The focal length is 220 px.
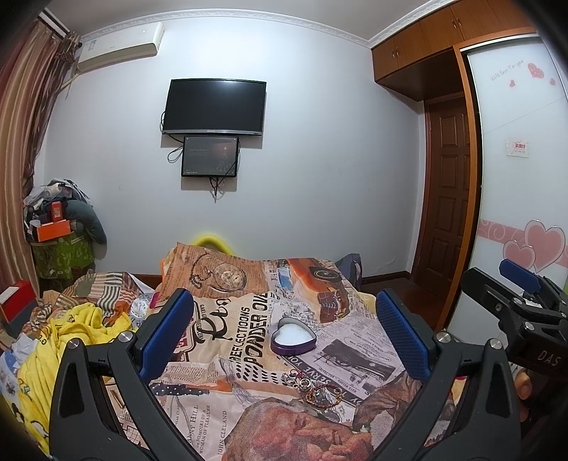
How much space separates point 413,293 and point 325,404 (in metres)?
2.04

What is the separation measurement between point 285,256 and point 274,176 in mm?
651

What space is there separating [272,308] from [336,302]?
23.0cm

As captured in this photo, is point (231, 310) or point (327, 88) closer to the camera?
point (231, 310)

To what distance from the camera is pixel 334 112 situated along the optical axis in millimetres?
1629

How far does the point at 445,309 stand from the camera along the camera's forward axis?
106.2 centimetres

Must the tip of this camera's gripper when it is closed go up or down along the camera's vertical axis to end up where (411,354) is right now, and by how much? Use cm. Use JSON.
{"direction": "down", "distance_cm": 1.7}

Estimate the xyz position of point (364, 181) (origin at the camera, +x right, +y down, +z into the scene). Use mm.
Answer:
(719, -421, 1835)

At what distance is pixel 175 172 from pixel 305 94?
118.5 cm

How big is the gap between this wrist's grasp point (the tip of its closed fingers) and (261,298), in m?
0.51

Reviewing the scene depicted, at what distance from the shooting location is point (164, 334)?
0.247ft

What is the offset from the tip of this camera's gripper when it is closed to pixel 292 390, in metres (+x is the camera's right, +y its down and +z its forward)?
(0.015, 0.252, 0.178)

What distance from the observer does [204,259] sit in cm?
80.7

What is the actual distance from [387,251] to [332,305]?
5.596 ft

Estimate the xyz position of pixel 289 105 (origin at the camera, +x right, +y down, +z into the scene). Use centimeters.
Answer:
(3.7, -96.7, 152.1)

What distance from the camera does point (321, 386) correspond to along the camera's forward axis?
0.32m

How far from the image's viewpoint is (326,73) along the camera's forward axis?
1534mm

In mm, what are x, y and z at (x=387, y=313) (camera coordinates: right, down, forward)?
(51, 42, 93)

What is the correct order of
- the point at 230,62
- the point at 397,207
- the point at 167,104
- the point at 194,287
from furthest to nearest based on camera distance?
the point at 397,207, the point at 230,62, the point at 167,104, the point at 194,287

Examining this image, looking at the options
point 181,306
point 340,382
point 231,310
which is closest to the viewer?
point 181,306

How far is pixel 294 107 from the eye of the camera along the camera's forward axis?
1536 mm

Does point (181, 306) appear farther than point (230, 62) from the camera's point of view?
No

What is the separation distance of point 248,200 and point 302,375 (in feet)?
4.49

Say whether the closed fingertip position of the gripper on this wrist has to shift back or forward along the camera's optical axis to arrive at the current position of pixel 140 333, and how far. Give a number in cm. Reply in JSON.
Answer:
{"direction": "back", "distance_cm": 6.4}

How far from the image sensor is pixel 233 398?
0.825 ft

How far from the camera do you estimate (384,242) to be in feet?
6.71

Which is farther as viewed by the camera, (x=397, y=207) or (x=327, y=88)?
(x=397, y=207)
